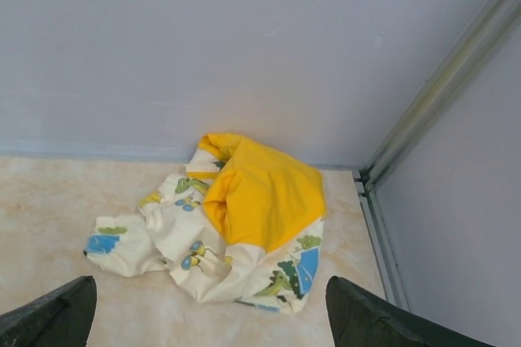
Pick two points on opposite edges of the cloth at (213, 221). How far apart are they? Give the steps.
Physical size ≈ 21.2 cm
Edges: (189, 293), (242, 137)
Size in the image = sqrt((242 - 189)^2 + (293 - 137)^2) = 165 px
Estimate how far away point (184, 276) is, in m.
0.47
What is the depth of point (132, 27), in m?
0.43
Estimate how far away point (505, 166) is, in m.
0.42
